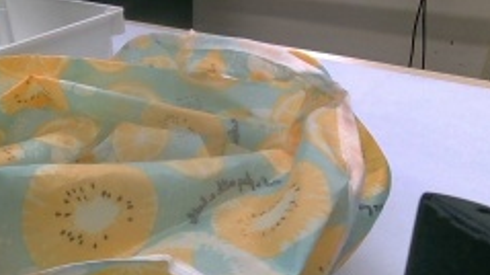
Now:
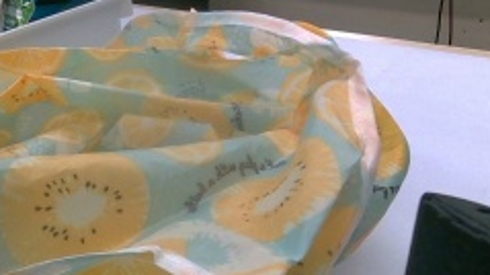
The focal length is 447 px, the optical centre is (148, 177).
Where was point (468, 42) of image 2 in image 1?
[439, 63]
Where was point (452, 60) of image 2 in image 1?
[427, 85]
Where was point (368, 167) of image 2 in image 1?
[354, 190]
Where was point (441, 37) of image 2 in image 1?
[415, 59]
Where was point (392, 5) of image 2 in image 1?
[369, 25]
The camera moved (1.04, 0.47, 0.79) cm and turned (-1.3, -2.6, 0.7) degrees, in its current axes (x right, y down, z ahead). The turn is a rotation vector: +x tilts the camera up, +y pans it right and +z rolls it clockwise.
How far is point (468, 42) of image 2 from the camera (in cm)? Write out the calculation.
Match in image 1: (439, 63)
Lens distortion: small
Without the rotation = (439, 63) rotated by (1.3, 2.6, -0.7) degrees = (469, 45)
Parallax in y = 45 - 42 = 3 px, too small to triangulate
Depth by eye: about 130.0 cm
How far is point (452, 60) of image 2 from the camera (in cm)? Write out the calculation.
Match in image 1: (427, 85)
Lens distortion: small
Without the rotation = (427, 85) rotated by (1.3, 2.6, -0.7) degrees = (456, 68)
Parallax in y = 68 - 60 = 8 px, too small to triangulate
Depth by eye: about 38.6 cm
